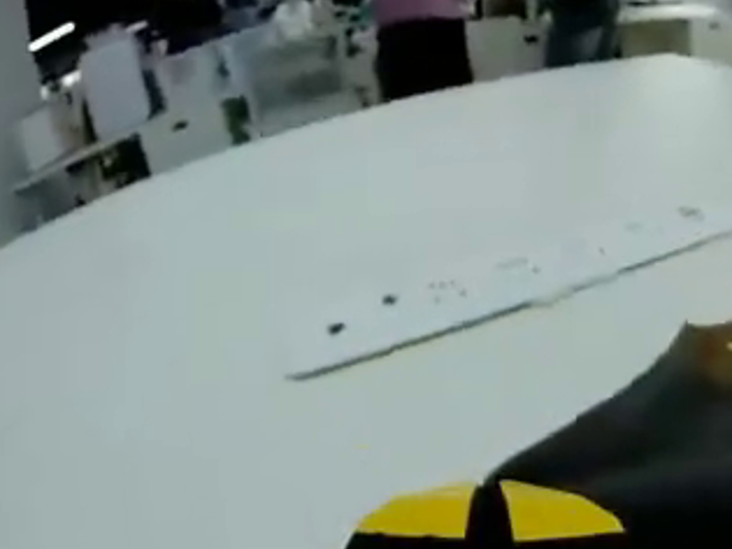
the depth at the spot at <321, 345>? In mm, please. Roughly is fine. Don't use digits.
Two hundred fifty-five millimetres
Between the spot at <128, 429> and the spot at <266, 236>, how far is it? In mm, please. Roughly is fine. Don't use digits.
Two hundred eight millimetres
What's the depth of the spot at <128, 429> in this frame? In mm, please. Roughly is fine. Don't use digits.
Two hundred thirty-nine millimetres
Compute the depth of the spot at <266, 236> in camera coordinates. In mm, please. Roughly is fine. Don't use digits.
Four hundred seven millimetres
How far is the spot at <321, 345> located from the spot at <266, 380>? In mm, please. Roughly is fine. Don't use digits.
Thirty-five millimetres
